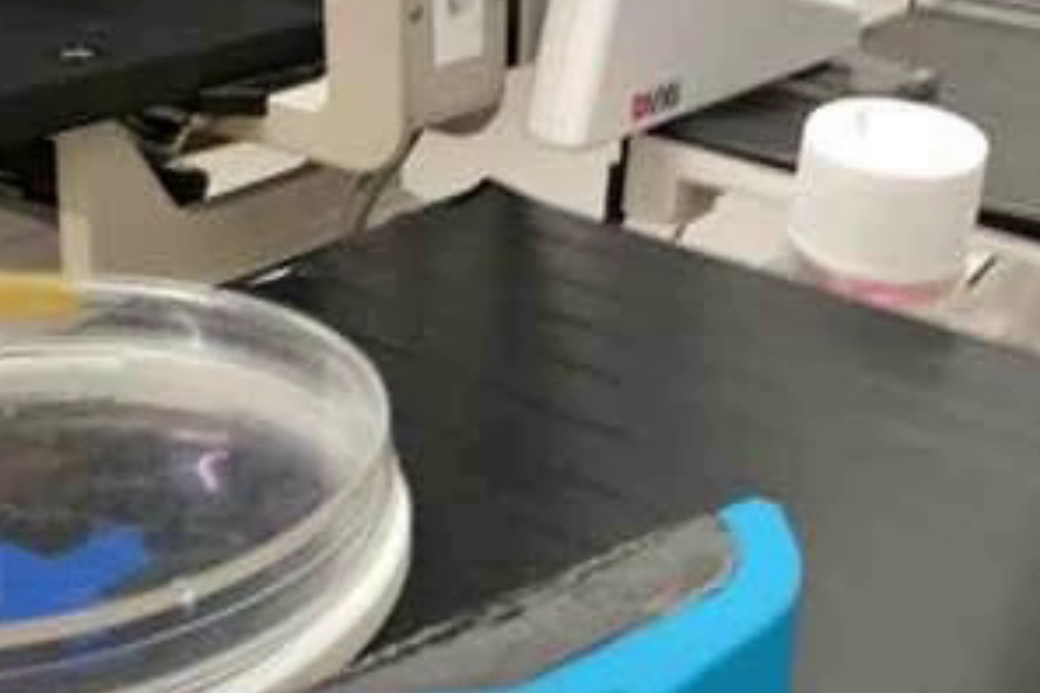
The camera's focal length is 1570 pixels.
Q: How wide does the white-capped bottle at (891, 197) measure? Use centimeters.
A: 3.8
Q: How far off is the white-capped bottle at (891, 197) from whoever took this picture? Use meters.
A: 0.319
